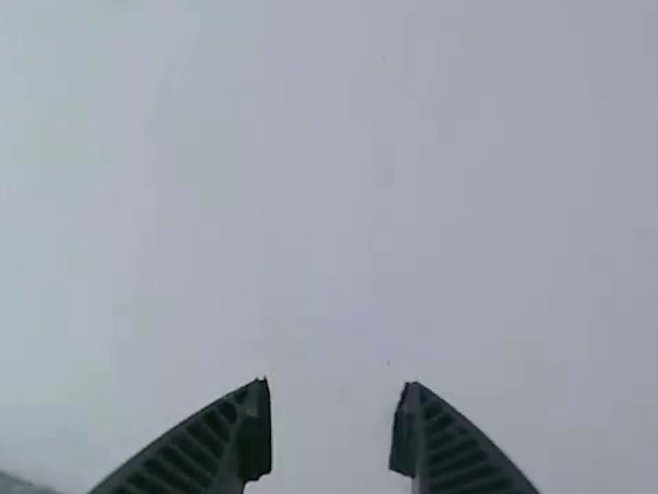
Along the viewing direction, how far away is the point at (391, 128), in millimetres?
386 mm
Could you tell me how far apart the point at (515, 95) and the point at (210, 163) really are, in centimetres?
20.7 cm
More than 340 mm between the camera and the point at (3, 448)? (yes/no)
yes
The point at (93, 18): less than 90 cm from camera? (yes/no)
yes
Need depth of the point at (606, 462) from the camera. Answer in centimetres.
38.1 cm
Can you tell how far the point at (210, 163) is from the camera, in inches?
17.2 in
